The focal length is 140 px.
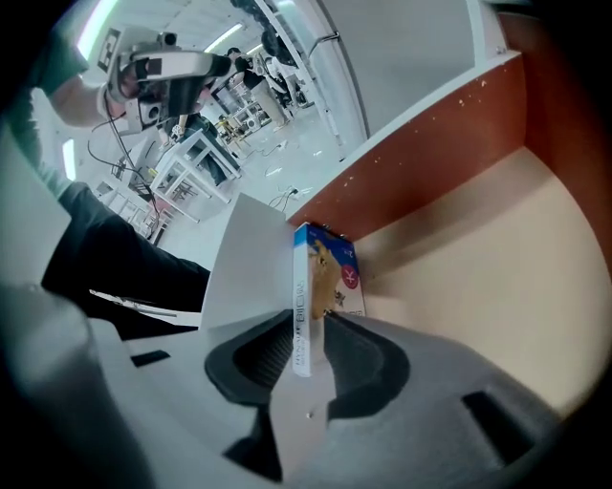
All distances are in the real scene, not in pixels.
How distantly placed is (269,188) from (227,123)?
3099mm

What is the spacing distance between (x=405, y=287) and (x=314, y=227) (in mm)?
113

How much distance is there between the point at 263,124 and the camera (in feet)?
10.285

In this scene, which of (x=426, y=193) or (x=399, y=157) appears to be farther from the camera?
(x=426, y=193)

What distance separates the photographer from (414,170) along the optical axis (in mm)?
95

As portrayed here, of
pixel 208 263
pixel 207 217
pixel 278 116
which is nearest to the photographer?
pixel 208 263

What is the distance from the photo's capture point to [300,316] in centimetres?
11.5

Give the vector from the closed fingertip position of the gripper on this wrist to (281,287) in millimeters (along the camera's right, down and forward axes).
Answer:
(-16, -11, 14)

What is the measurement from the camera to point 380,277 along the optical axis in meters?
0.146

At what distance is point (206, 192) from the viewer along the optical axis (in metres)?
1.830

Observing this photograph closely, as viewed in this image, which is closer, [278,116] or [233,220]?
[233,220]

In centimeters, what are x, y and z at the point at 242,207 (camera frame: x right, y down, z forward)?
(-6.2, -2.9, 12.7)

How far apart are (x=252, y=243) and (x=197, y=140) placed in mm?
1884

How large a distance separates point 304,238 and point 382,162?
96 millimetres

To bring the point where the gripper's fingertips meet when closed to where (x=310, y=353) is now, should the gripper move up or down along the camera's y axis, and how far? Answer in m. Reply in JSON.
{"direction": "down", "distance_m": 0.036}

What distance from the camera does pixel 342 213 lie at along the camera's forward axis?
0.464ft

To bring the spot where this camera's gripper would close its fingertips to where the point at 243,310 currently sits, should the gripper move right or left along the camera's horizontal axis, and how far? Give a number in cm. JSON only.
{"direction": "left", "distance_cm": 4.0}

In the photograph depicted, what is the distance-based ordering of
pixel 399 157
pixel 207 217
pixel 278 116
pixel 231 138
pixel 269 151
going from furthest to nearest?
1. pixel 231 138
2. pixel 278 116
3. pixel 269 151
4. pixel 207 217
5. pixel 399 157

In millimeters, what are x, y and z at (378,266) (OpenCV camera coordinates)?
(80, 32, 151)

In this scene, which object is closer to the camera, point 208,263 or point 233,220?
point 233,220

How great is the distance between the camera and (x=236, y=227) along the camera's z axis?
11.5cm

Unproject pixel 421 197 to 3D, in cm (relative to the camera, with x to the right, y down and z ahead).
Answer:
(11.2, -4.1, 11.7)

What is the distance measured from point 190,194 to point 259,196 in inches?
93.20

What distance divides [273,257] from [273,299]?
0.122ft

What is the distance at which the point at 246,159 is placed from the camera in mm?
2038

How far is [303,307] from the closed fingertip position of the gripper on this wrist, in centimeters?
1.2

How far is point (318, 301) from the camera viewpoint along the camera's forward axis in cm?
11.9
